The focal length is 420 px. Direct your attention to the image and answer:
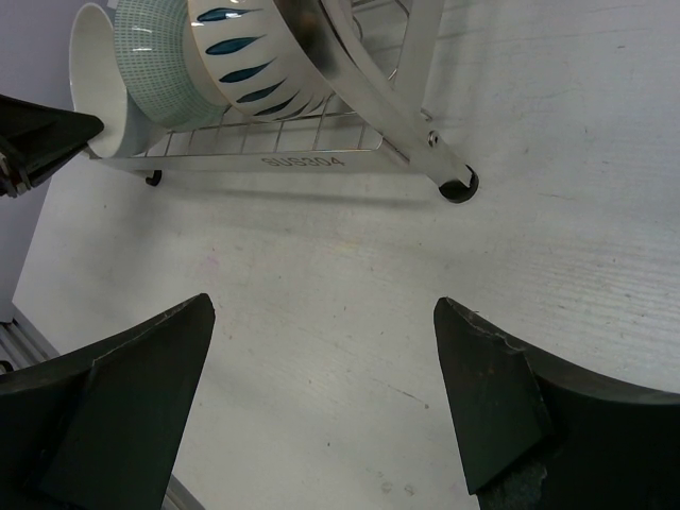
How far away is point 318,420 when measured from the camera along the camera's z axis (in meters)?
0.287

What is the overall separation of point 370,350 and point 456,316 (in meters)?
0.154

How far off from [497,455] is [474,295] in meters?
0.155

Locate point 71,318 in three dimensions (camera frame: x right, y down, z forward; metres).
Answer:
(-0.364, 0.077, 0.558)

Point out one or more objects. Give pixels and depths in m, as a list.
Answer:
- streak-patterned bowl [250,64]: 0.222 m
- mint bowl [159,53]: 0.282 m

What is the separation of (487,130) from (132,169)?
0.412 meters

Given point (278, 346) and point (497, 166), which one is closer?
point (497, 166)

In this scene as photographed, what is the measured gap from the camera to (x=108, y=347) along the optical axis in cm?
9.5

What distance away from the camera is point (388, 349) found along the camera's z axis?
0.265m

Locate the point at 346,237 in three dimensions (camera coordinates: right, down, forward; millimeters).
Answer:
(5, -17, 304)

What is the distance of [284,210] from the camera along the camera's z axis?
1.146 ft

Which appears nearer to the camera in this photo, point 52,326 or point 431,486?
point 431,486

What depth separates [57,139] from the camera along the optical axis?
1.161 feet

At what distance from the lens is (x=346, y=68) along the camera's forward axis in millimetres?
153

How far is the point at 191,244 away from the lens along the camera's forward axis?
1.383ft

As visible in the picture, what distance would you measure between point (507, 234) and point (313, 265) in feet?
0.467

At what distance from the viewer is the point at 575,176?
0.221 meters

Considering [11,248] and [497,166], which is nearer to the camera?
[497,166]
